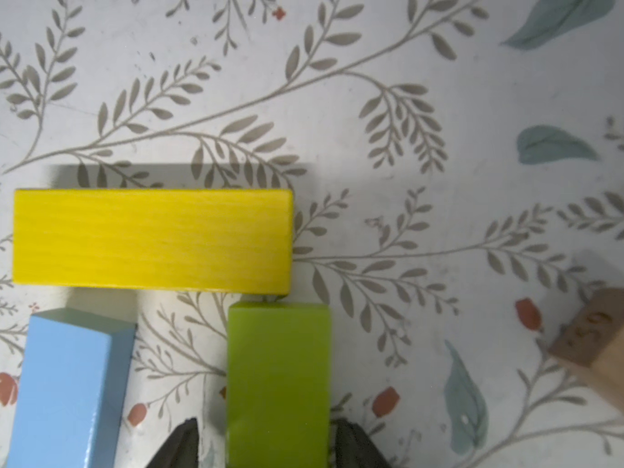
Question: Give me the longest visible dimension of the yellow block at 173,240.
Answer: About 8.9 cm.

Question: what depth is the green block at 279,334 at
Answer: About 8.7 cm.

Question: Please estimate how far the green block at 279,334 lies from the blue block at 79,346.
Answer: About 6.2 cm.

